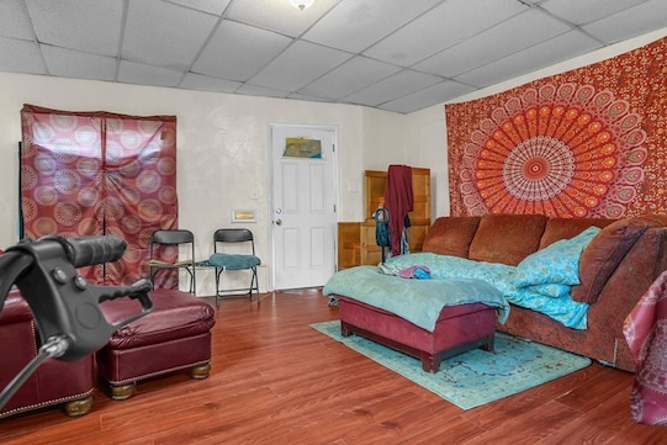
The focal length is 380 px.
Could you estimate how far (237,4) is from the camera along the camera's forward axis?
259 centimetres

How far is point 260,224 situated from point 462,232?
238 centimetres

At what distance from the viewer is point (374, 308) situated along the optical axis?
2.72 m

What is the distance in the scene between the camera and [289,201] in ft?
15.9

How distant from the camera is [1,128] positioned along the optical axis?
361cm

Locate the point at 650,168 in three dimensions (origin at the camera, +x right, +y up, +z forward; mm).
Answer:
(2532, 435, 3177)

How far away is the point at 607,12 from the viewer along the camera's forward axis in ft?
9.46

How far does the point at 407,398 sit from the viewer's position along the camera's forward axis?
6.84ft

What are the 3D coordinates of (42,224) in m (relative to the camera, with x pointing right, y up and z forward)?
(-2.92, -0.02, 3.70)

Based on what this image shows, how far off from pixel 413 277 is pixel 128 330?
1947mm

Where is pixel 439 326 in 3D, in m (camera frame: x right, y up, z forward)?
(0.64, -0.63, 2.37)

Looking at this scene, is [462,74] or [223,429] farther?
[462,74]

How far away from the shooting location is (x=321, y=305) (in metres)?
4.16

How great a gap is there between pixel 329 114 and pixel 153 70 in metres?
2.16

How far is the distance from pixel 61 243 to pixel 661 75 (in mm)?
4108

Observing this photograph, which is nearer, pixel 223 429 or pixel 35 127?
pixel 223 429

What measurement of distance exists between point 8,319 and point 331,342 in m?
2.01

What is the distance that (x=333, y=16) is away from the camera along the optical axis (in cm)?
282

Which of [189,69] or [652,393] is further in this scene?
[189,69]

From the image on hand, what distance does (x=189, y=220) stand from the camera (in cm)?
438

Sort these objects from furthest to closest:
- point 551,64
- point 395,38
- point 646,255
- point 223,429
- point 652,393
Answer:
point 551,64, point 395,38, point 646,255, point 223,429, point 652,393

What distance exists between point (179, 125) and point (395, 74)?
97.5 inches

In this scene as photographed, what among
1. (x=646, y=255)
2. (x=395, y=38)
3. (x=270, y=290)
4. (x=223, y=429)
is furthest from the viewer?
(x=270, y=290)
